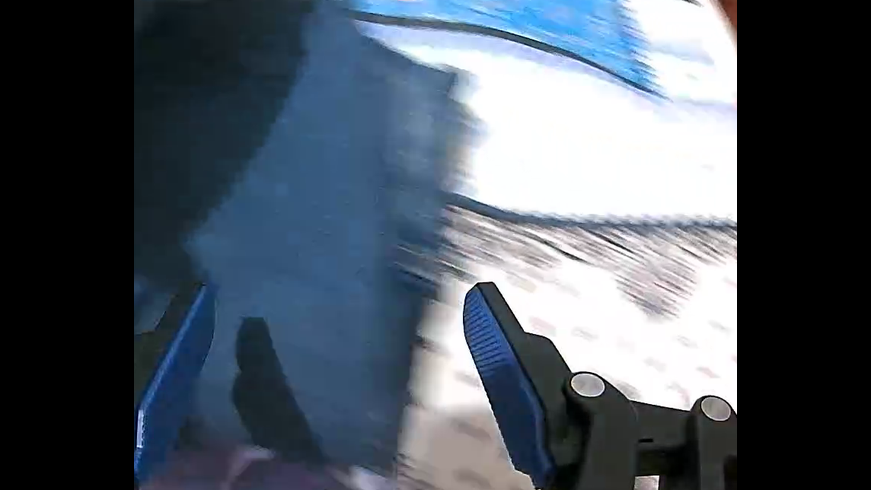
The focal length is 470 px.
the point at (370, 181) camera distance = 200 mm.
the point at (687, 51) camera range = 304 mm.
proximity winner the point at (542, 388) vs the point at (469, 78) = The point at (542, 388).
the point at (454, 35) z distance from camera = 262 mm.
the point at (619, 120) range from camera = 256 mm.
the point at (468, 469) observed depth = 165 mm.
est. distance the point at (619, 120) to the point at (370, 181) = 156 mm.
